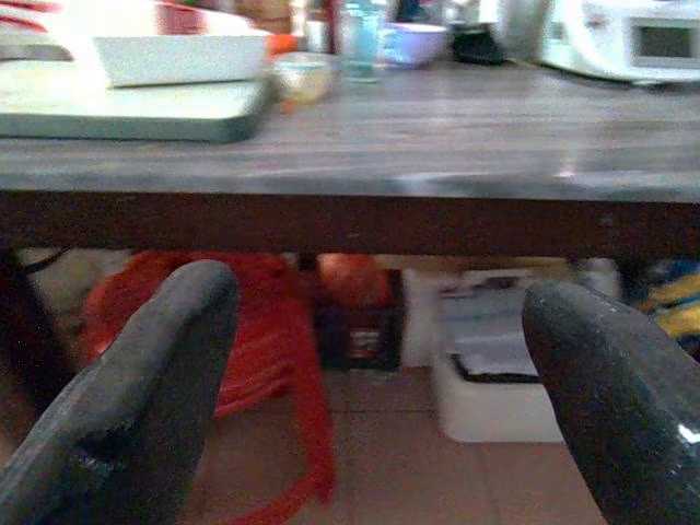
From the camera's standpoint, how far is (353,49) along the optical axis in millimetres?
603

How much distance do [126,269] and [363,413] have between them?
574mm

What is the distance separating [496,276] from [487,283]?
2.6cm

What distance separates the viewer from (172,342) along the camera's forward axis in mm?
68

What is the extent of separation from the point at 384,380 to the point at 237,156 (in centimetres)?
78.8

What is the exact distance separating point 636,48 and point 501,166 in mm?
506

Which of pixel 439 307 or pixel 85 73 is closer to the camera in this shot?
pixel 85 73

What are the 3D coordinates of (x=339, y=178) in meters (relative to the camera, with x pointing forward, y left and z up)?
(0.344, 0.010, 0.065)

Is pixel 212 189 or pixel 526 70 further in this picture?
pixel 526 70

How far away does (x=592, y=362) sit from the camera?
75mm

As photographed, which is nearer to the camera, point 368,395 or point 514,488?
point 514,488

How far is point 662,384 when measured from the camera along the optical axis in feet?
0.20

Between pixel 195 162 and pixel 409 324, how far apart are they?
734mm

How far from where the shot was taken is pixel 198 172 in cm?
34.2

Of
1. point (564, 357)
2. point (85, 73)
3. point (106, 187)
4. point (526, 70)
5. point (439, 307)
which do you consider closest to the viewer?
point (564, 357)

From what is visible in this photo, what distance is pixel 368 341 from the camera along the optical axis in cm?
104.5

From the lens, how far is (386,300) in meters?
1.01

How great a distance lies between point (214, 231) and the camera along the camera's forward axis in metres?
0.38

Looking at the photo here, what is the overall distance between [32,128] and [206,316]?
41.8 cm

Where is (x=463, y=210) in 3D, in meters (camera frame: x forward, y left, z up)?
(0.368, -0.091, 0.043)

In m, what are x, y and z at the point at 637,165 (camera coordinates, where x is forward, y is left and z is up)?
(0.392, -0.252, 0.087)

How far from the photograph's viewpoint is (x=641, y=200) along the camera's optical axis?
1.203 ft

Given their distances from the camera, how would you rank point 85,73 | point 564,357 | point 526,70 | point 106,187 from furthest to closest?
point 526,70 > point 85,73 > point 106,187 > point 564,357
